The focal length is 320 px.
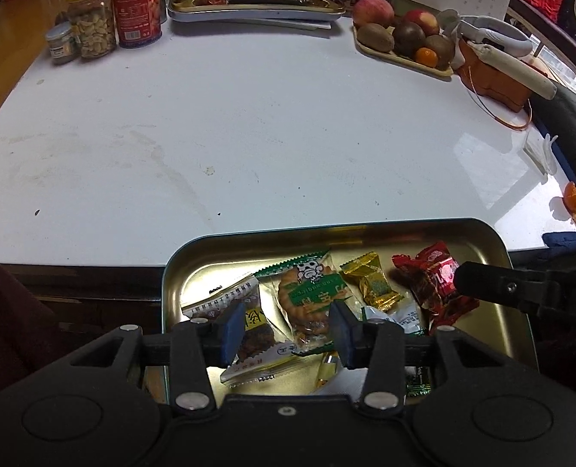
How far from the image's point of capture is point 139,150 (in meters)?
0.306

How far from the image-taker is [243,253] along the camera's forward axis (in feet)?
0.834

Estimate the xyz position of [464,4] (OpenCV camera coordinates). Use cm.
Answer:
(37.5, -48.4, 46.9)

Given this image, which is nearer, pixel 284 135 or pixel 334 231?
pixel 334 231

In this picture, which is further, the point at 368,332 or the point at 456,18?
the point at 456,18

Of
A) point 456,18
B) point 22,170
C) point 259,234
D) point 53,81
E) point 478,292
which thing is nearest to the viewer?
point 478,292

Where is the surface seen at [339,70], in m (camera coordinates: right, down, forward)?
(0.077, -0.240, 0.425)

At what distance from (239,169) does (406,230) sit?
0.553 feet

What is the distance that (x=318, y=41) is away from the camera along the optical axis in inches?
18.31

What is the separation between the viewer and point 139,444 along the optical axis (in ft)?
0.145

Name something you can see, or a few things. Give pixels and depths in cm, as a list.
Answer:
- gold tin tray [496,244]: 26.9 cm
- white table [242,124]: 34.1 cm

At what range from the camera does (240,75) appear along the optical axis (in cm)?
38.8

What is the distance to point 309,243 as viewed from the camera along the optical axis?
0.261 meters

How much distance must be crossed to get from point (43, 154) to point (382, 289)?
39.0cm

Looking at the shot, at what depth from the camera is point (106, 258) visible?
0.807ft

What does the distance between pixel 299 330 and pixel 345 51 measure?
0.450 meters

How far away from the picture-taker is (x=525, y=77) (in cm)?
40.6

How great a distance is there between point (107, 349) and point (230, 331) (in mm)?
43
